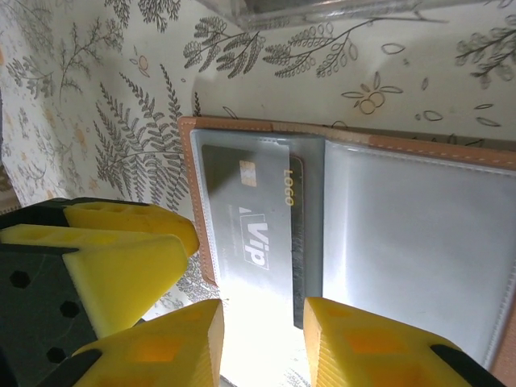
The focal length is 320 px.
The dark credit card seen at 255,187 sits 2 in from the gripper's fingertips.
